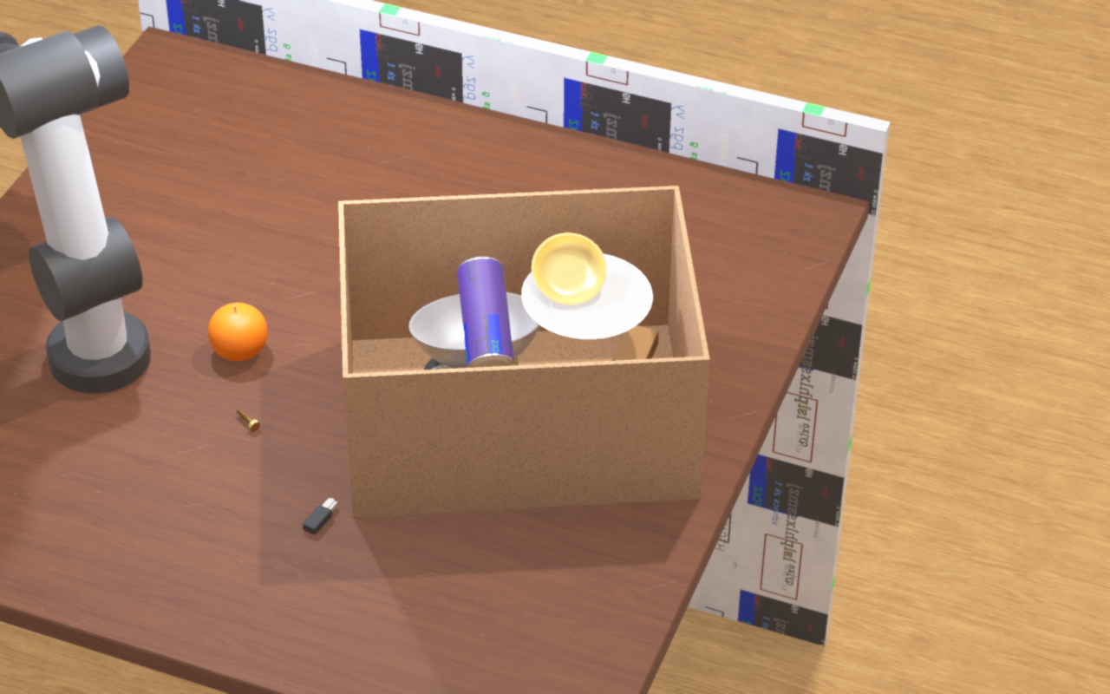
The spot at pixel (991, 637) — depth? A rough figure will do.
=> ~3.9 m
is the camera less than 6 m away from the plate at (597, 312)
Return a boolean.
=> true
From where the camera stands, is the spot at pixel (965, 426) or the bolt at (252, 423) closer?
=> the bolt at (252, 423)
